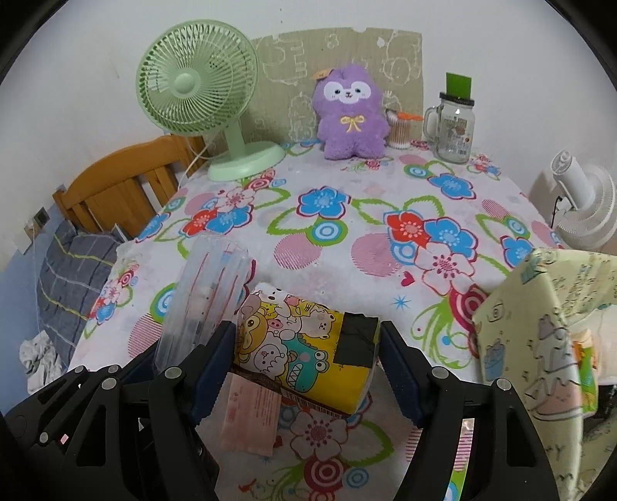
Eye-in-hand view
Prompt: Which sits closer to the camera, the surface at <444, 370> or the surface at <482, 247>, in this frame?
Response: The surface at <444, 370>.

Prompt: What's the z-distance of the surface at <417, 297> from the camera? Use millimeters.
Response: 201 mm.

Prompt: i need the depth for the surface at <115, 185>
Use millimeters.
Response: 605 mm.

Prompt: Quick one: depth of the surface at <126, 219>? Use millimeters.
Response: 716 mm.

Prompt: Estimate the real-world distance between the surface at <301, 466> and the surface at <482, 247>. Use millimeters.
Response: 289 mm.

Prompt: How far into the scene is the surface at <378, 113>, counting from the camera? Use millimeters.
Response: 377 mm.

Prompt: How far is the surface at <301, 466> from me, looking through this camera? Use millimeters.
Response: 120 mm.

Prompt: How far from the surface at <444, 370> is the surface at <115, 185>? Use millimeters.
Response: 957 mm.

